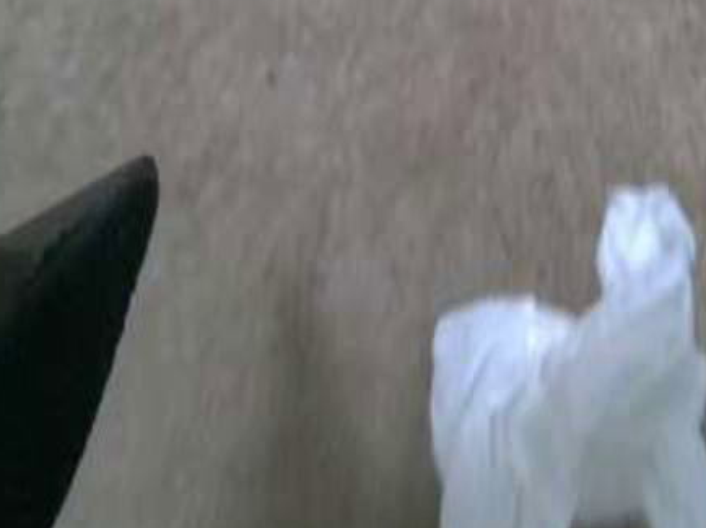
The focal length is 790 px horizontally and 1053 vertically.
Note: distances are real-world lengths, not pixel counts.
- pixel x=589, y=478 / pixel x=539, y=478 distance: 1 cm
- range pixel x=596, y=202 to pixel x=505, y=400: 4 cm
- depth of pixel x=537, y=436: 15 cm
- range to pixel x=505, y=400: 16 cm
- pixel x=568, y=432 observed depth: 15 cm
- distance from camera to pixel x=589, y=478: 15 cm
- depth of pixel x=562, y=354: 16 cm
